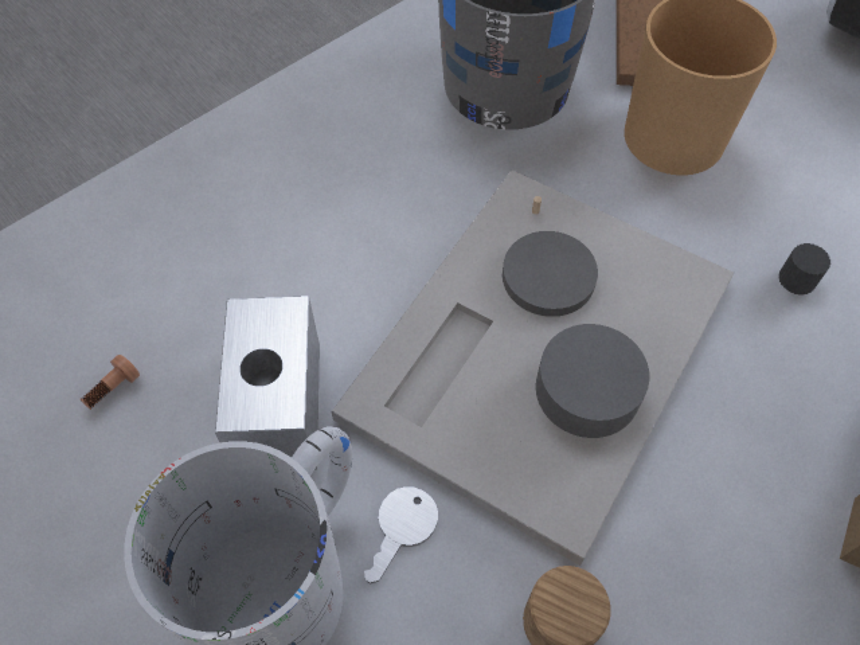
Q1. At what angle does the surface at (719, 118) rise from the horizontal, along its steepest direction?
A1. Roughly 87°

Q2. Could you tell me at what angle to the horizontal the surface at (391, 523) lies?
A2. Roughly 0°

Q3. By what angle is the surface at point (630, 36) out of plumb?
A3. Roughly 82°

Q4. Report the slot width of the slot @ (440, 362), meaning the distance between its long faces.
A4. Roughly 2.2 centimeters

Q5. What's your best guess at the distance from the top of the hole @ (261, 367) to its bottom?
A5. Roughly 2.0 centimeters

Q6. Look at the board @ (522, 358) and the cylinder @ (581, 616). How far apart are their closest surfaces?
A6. Roughly 1.1 centimeters

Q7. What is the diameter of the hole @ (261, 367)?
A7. Roughly 2.0 centimeters

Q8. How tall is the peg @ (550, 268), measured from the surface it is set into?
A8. Roughly 0.8 centimeters

